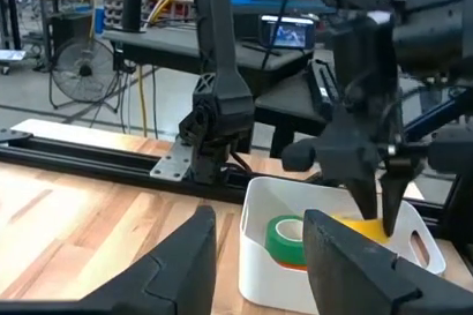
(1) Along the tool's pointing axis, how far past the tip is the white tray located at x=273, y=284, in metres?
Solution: 0.207 m
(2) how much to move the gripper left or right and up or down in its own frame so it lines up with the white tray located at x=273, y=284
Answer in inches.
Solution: right by 1.4 in, down by 7.3 in
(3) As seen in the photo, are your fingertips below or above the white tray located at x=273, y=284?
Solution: above
